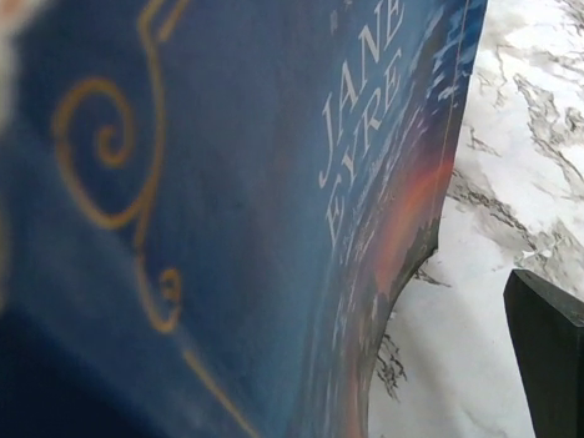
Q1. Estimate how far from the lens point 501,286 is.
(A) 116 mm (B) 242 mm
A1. B

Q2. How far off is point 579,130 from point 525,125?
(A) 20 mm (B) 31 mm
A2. B

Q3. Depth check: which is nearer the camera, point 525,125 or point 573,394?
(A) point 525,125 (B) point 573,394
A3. B

